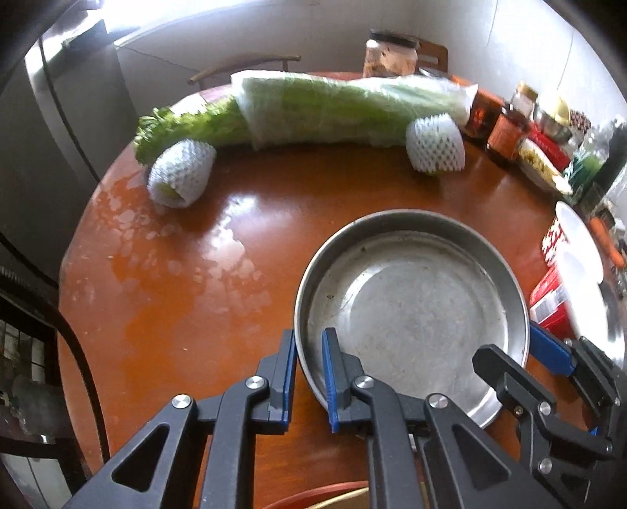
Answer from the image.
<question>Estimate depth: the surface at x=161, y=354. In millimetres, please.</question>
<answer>133mm</answer>
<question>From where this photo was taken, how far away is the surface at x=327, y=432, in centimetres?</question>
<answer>11.6cm</answer>
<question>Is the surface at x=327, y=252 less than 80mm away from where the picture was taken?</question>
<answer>no</answer>
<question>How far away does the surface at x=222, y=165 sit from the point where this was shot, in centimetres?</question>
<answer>22.2cm</answer>
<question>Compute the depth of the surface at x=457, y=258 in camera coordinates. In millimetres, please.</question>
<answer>142mm</answer>
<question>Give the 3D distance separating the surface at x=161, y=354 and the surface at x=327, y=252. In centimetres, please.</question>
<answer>12.9cm</answer>
